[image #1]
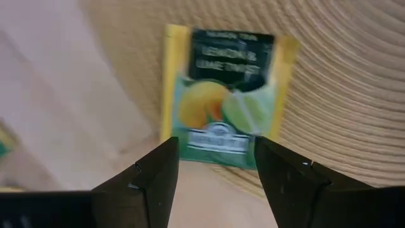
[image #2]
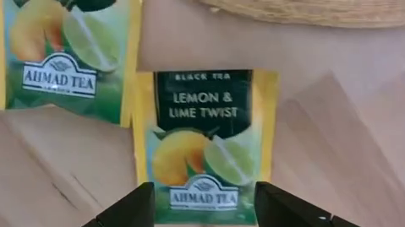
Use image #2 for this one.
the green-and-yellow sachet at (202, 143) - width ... 0.064 meters
